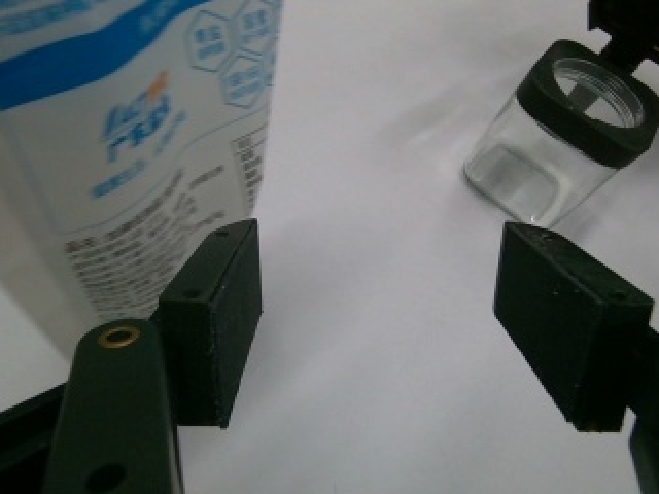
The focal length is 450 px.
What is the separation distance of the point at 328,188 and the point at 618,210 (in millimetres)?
220

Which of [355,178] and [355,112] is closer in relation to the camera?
[355,178]

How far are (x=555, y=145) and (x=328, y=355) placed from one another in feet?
0.544

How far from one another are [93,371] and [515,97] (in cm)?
25.0

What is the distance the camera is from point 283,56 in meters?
0.322

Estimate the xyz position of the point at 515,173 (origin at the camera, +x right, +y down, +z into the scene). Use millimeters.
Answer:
(113, -44, 269)

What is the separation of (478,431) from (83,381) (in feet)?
0.633

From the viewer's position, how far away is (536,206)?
0.274 m

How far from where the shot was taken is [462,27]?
0.406 metres

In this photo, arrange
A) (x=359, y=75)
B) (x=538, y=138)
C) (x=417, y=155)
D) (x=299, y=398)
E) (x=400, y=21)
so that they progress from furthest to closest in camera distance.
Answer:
(x=400, y=21) > (x=359, y=75) > (x=417, y=155) > (x=538, y=138) > (x=299, y=398)

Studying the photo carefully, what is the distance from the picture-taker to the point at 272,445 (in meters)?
0.185

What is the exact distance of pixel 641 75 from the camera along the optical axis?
44.5 cm

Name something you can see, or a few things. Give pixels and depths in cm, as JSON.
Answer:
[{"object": "jar", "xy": [569, 134], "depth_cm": 23.1}]

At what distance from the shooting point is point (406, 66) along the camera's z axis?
352 millimetres

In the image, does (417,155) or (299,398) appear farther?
(417,155)

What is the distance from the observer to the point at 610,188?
334mm

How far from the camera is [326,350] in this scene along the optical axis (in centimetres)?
21.2

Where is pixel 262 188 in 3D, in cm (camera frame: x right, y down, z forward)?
(-3.8, -3.3, 25.5)
